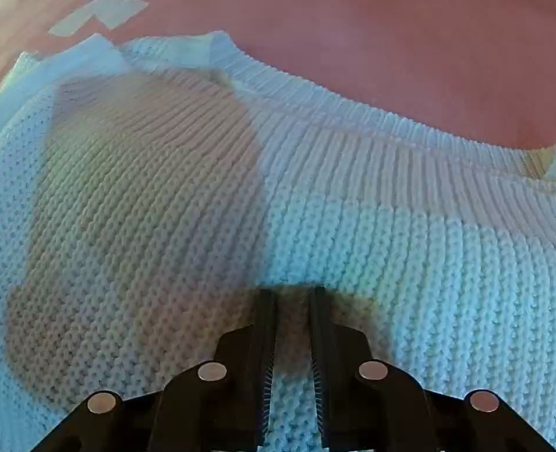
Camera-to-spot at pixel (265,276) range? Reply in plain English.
Around 11.3 centimeters.
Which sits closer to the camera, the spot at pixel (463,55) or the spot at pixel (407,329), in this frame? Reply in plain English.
The spot at pixel (407,329) is closest.
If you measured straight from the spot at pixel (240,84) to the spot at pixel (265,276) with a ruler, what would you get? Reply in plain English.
About 10.1 centimeters apart.
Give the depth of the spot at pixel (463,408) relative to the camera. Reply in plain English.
Around 6.2 centimeters.
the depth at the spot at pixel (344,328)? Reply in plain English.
That's 9.3 centimeters.
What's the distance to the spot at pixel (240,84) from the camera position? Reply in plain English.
16.6 centimeters, roughly.
